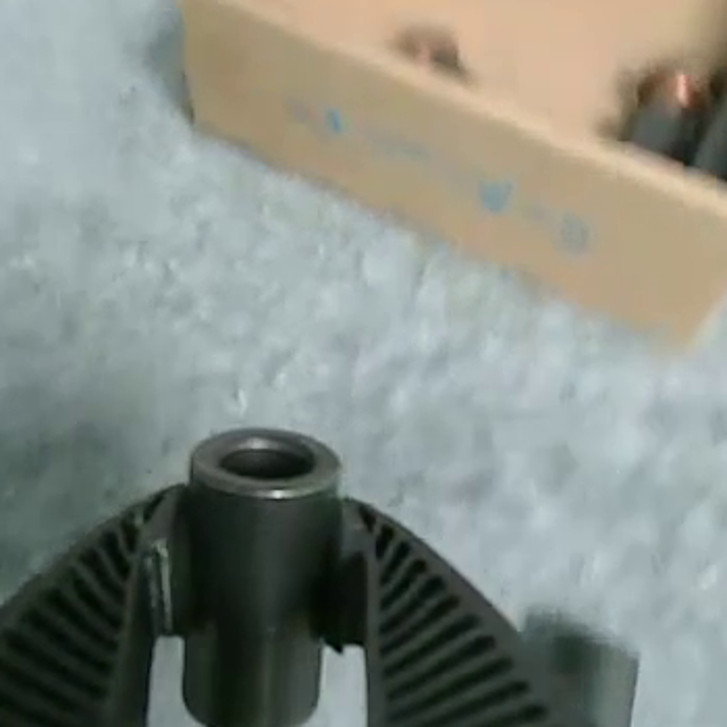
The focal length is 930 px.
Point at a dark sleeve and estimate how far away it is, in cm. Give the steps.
Pixel: (262, 570)
Opposite edges: (168, 576), (337, 590)
Span in the image = √((337 − 168)² + (590 − 576)²) = 170 px
True span ≈ 2.1 cm
Depth = focal length × true span ÷ span in the image = 930 × 2.1 ÷ 170 = 11.5 cm
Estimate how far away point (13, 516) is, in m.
0.221
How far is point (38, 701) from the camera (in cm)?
8.6
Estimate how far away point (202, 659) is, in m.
0.118
